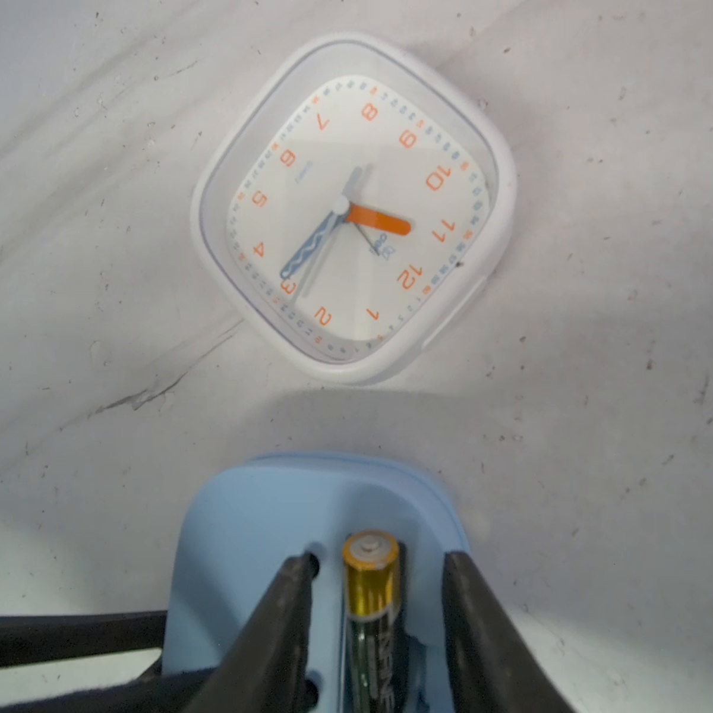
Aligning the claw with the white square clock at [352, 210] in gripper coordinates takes 0.8 cm left and 6.7 cm up.
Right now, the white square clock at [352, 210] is 9.8 cm from the gripper tips.
